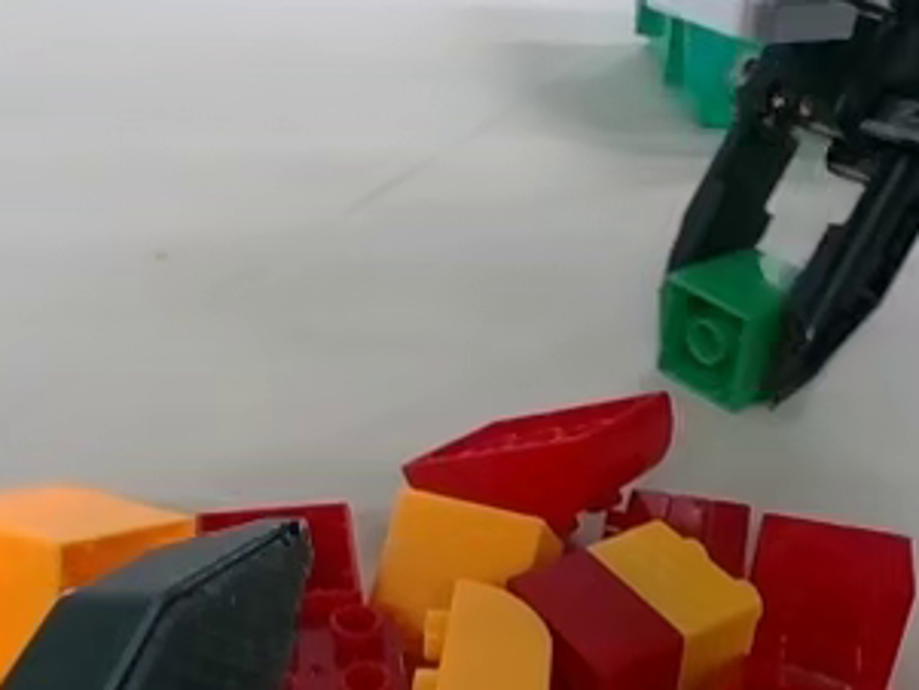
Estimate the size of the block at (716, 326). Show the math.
Actual size ~ 4.0 cm
Opposite edges: (703, 396), (730, 255)
Apparent size = sqrt((730 - 703)**2 + (396 - 255)**2) = 144 px
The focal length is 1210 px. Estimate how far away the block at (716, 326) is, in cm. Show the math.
Distance from the camera = focal length * actual size / apparent size = 1210 * 4.0 / 144 = 33.6 cm
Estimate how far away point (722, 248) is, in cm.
33.8
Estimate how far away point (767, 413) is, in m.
0.339
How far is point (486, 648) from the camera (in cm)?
21.7
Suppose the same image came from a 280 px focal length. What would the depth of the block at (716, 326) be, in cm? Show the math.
Distance from the camera = focal length * actual size / apparent size = 280 * 4.0 / 144 = 7.8 cm
